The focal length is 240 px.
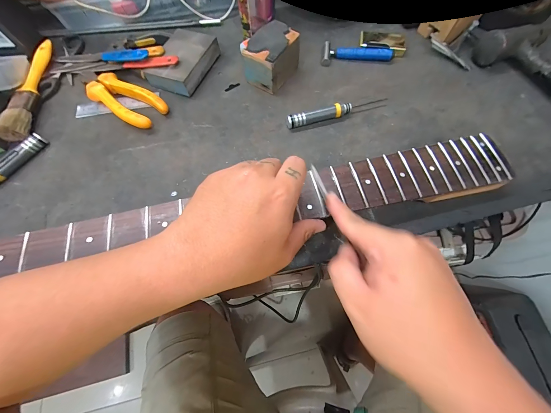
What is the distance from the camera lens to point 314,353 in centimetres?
86.5

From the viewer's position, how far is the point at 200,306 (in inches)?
20.34

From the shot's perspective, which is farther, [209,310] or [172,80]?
[209,310]

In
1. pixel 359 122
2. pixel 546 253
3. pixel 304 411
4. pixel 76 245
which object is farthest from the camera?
pixel 546 253

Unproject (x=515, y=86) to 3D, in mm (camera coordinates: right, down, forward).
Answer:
(351, -176, 345)

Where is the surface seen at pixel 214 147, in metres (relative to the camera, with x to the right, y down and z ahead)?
(-0.081, -0.079, 0.316)

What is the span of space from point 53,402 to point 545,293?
1.625 m

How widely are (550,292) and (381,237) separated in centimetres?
86.6

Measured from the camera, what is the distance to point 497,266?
80.2 centimetres

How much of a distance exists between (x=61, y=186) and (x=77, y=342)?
0.212 m

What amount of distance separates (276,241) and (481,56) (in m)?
0.423

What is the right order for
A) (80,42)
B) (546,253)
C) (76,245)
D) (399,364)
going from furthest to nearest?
1. (546,253)
2. (80,42)
3. (76,245)
4. (399,364)

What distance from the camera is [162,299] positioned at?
177 mm

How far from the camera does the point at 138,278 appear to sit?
0.171 metres

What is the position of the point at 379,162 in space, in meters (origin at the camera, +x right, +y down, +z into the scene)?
(0.118, -0.050, 0.269)

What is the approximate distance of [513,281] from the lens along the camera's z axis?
2.445ft

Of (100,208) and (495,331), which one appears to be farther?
(495,331)

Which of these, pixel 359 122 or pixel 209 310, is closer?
pixel 359 122

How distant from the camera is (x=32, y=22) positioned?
39.5 cm

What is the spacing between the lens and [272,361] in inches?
34.33

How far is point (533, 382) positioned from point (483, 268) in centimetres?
34.0

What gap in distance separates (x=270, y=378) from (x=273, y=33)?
1.004 m

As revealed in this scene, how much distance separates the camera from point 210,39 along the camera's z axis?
351 millimetres
